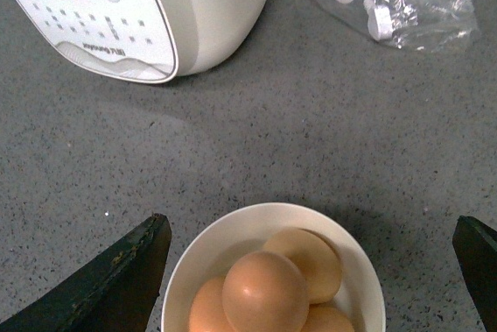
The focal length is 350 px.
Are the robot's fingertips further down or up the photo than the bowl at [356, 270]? Up.
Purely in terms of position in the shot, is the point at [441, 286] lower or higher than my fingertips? Lower.
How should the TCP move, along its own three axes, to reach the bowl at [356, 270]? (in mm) Right 37 mm / down 92 mm / forward 62 mm.
